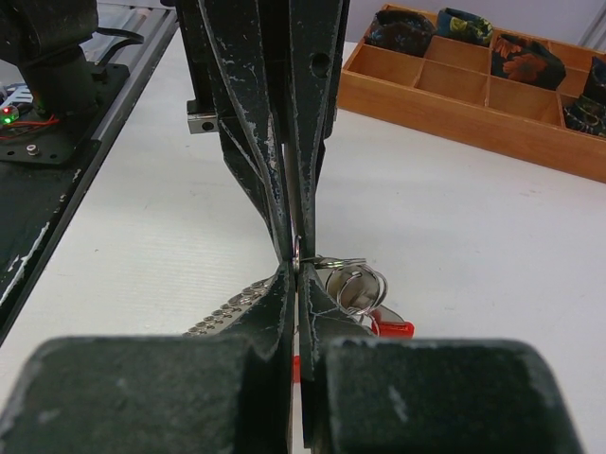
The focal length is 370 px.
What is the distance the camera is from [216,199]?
35.2 cm

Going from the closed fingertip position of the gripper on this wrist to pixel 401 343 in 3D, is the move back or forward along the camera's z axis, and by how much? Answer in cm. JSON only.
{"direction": "back", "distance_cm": 11.5}

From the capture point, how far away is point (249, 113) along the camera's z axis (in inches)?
5.43

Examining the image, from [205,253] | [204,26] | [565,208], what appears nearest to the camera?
[204,26]

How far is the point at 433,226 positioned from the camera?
354 mm

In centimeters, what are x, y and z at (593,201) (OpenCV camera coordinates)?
(31.6, -2.9, 39.8)

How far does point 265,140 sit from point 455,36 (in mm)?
510

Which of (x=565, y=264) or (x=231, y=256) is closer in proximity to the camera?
(x=231, y=256)

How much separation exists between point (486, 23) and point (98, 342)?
0.66m

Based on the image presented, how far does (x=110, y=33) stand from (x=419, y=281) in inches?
21.72

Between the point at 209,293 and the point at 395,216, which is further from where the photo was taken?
the point at 395,216

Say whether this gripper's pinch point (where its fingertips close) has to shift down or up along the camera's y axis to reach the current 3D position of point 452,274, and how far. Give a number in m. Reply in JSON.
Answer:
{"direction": "down", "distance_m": 0.023}

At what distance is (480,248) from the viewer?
34.1 centimetres

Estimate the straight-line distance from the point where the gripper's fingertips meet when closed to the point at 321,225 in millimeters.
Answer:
195

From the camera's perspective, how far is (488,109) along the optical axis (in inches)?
15.95

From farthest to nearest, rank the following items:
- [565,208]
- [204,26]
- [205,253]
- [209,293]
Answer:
[565,208] → [205,253] → [209,293] → [204,26]

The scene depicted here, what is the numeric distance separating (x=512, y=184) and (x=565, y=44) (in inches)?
12.22

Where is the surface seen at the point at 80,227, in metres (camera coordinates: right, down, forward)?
(-0.193, -0.001, 0.317)

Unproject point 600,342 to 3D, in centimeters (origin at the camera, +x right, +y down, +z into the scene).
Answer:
(23.5, 9.0, 28.9)

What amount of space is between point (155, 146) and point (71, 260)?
15.3cm

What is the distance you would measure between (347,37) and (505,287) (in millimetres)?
492

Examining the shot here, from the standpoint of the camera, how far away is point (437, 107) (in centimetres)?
42.1

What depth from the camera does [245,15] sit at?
12.7cm

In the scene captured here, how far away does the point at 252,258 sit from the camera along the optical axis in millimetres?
312

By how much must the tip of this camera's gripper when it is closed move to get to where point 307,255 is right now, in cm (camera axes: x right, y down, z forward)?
(0.4, -0.6, 0.1)

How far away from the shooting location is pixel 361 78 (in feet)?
1.41
